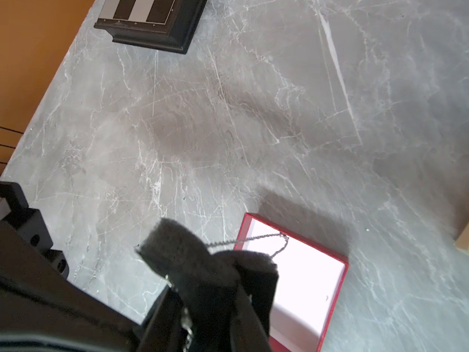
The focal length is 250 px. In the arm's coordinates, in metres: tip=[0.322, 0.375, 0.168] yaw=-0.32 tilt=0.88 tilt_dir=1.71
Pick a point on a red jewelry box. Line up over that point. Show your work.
Red jewelry box: at (311, 268)
Going straight down, the gripper lands at: (286, 258)
Gap right in the picture ≈ 0.020 m
Gap up in the picture ≈ -0.007 m
Picture right, in the arm's axes = (cos(yaw), sin(yaw)) = (cos(-0.32), sin(-0.32)) = (0.949, -0.315)
Picture up, in the arm's axes = (-sin(yaw), cos(yaw)) = (0.315, 0.949)
Move = gap right × picture right + gap up × picture up = 0.020 × (0.949, -0.315) + (-0.007) × (0.315, 0.949) = (0.017, -0.013) m
New position = tip + move = (0.322, 0.375) + (0.017, -0.013) = (0.339, 0.362) m
Distance to move = √(0.017² + (-0.013)²) = 0.021 m
Lined up before moving (within 0.02 m)? 0.021 ≥ 0.02, so no
